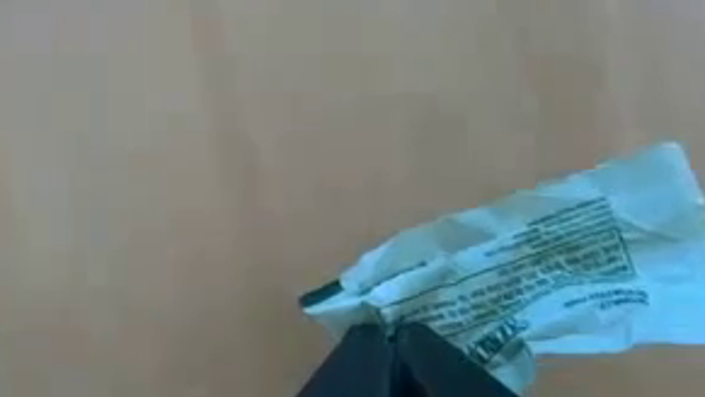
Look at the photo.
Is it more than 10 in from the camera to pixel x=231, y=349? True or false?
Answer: False
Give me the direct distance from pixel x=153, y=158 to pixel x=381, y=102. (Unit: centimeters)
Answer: Around 3.6 cm.
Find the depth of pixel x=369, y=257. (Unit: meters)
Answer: It's roughly 0.114 m from the lens.
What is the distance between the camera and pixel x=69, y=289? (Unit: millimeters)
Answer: 113 mm or so.
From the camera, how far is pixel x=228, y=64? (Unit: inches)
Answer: 4.7 in or so.
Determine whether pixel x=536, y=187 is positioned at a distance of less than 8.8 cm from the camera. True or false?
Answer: False
